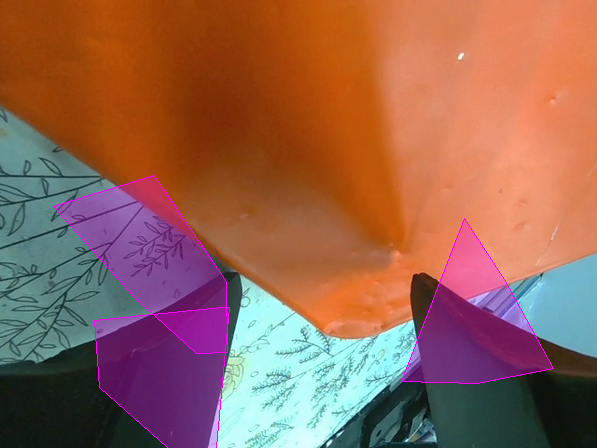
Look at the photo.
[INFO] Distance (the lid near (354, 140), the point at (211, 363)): 0.076 meters
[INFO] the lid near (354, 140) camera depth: 0.120 meters
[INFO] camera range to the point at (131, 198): 0.114 meters
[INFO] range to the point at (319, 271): 0.152 meters
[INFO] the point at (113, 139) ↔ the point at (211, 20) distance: 0.036 meters
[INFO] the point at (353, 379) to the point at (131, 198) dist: 0.195 meters
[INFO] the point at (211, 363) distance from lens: 0.113 meters
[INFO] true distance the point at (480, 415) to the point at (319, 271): 0.083 meters
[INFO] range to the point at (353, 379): 0.256 meters
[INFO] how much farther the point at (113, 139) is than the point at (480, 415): 0.023 meters
